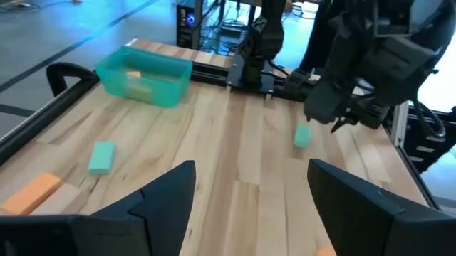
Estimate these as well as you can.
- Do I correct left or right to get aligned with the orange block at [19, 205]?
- left
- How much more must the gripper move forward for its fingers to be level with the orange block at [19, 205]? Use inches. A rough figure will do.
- about 5 inches
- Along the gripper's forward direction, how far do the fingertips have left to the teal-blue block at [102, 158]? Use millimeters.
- about 239 millimeters
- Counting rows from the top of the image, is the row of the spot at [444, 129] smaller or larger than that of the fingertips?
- smaller
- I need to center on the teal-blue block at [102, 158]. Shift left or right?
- left
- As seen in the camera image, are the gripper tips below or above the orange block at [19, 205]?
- above
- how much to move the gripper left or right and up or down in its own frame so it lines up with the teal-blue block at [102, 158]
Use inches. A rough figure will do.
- left by 9 inches and down by 5 inches
